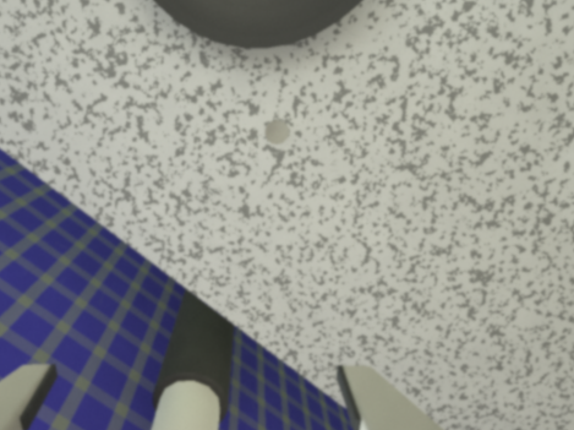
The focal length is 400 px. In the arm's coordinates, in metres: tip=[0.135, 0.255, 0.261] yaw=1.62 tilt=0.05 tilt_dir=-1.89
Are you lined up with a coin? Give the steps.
Coin: pixel (277, 131)
Spot straight below the gripper: (237, 155)
Gap right in the image ≈ 0.036 m
Gap up in the image ≈ 0.023 m
Image right, in the arm's axes = (cos(yaw), sin(yaw)) = (cos(1.62), sin(1.62)) = (-0.049, 0.999)
Image up, in the arm's axes = (-sin(yaw), cos(yaw)) = (-0.999, -0.049)
Move = gap right × image right + gap up × image up = 0.036 × (-0.049, 0.999) + 0.023 × (-0.999, -0.049) = (-0.025, 0.035) m
Goal = tip + move = (0.135, 0.255) + (-0.025, 0.035) = (0.110, 0.290) m
Length of the move = √((-0.025)² + 0.035²) = 0.043 m
Lined up (within 0.02 m)? 0.043 ≥ 0.02, so no
